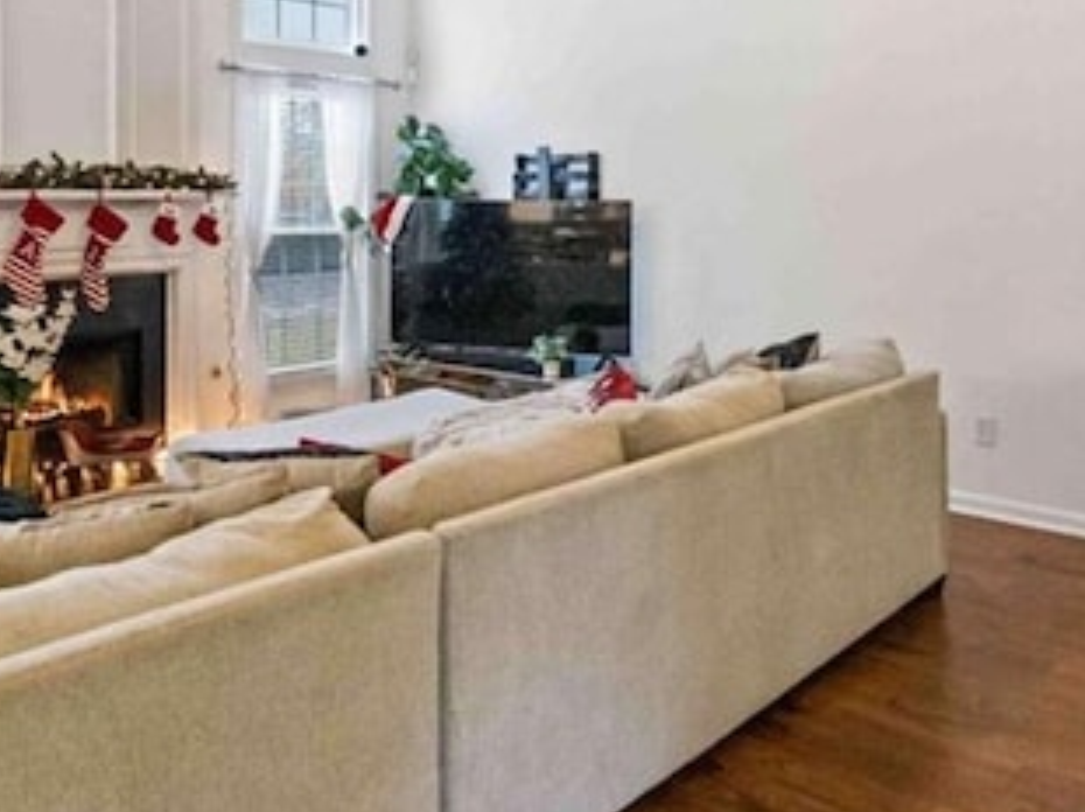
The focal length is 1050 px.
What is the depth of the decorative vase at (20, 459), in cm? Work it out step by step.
Opposite edges: (20, 422), (22, 496)
True size ≈ 34.2 cm
Size in the image = sqrt((22 - 20)^2 + (496 - 422)^2) = 74 px
Distance = focal length * true size / size in the image = 1050 * 34.2 / 74 = 485.3 cm
